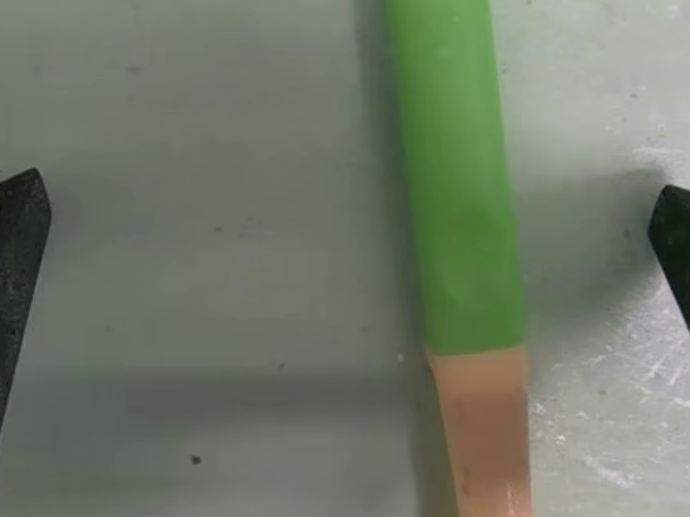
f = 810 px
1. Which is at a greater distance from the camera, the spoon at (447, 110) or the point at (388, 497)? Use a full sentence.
Of the two, the spoon at (447, 110) and the point at (388, 497), the farther is the point at (388, 497).
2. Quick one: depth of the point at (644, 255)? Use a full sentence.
The camera sees the point at (644, 255) at a depth of 13.1 centimetres.
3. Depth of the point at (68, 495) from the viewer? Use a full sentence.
The image puts the point at (68, 495) at a depth of 13.1 centimetres.
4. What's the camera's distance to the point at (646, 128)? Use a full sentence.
The estimated depth of the point at (646, 128) from the camera is 12.7 centimetres.
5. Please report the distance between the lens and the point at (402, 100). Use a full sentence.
The point at (402, 100) sits 11.8 centimetres from the camera.
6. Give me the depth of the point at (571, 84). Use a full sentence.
The depth of the point at (571, 84) is 12.4 centimetres.
